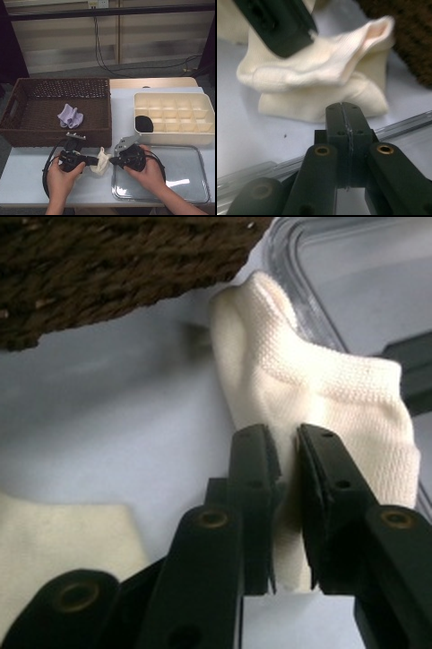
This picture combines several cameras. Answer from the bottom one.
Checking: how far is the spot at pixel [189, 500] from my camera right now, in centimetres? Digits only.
12.7
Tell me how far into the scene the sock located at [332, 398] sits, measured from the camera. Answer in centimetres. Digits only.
9.8
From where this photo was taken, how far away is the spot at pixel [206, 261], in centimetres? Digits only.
12.7
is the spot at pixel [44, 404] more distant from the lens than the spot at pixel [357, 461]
yes
